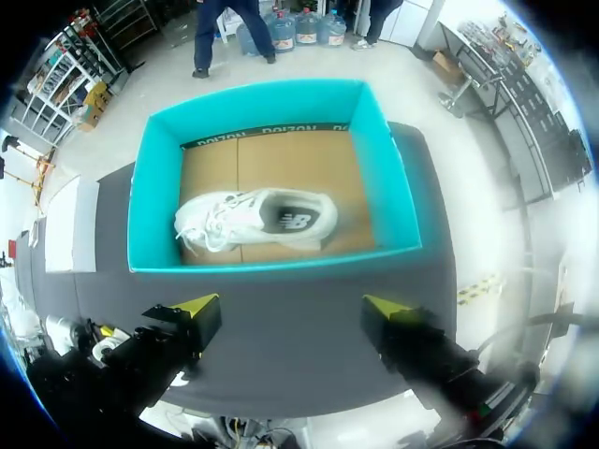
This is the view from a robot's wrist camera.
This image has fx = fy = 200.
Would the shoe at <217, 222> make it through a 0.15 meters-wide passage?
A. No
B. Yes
B

